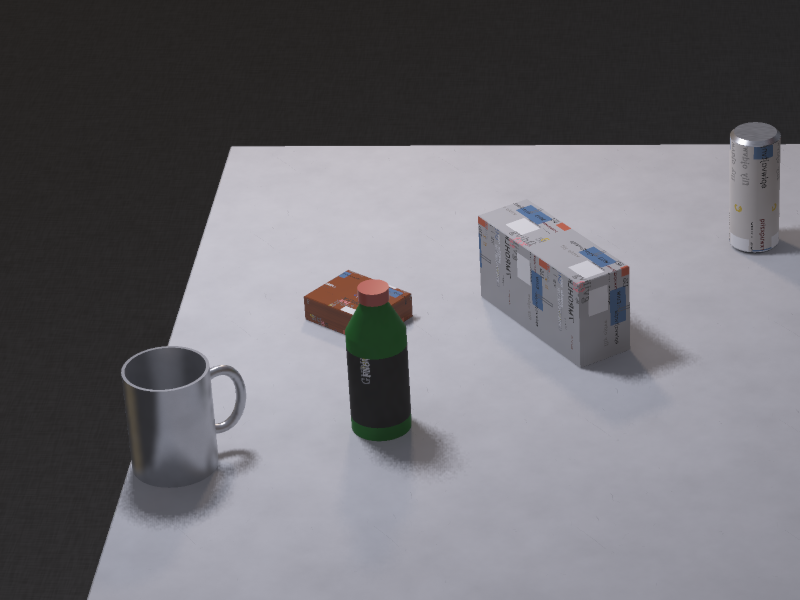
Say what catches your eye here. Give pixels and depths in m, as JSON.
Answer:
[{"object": "bottle", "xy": [377, 366], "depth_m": 2.674}, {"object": "can", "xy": [754, 187], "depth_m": 2.958}]

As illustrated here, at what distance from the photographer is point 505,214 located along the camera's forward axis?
9.518ft

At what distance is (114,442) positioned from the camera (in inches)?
160.00

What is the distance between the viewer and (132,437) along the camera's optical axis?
8.722ft

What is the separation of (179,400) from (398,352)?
0.710 ft

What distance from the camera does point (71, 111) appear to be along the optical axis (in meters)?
5.04

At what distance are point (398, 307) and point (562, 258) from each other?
0.19 m

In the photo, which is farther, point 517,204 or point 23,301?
point 23,301

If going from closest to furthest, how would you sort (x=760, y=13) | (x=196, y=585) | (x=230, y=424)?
(x=196, y=585), (x=230, y=424), (x=760, y=13)

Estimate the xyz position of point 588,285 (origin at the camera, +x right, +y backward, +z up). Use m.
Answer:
(0.186, -2.774, 0.014)

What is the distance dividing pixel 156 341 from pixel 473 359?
60.47 inches

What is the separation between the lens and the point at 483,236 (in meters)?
2.91

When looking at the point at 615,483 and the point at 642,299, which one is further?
the point at 642,299

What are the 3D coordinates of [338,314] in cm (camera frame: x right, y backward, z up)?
(-6.3, -288.8, -1.5)

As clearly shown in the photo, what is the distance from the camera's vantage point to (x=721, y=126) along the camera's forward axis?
4853 mm

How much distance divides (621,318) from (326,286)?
32.0 cm

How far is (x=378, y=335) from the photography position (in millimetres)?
2662

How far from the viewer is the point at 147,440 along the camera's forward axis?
264.3 cm
